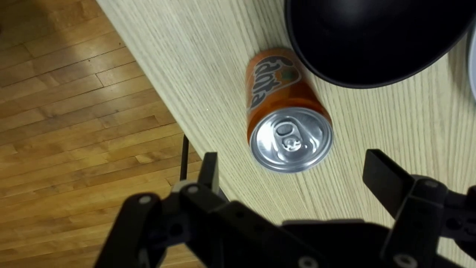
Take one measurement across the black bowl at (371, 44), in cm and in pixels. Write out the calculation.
True size ≈ 10.7 cm
Edges: (291, 44), (454, 44)
Size in pixels = 454 - 291 = 163 px
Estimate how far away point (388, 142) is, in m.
0.31
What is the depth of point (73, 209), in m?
1.52
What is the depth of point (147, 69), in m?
0.26
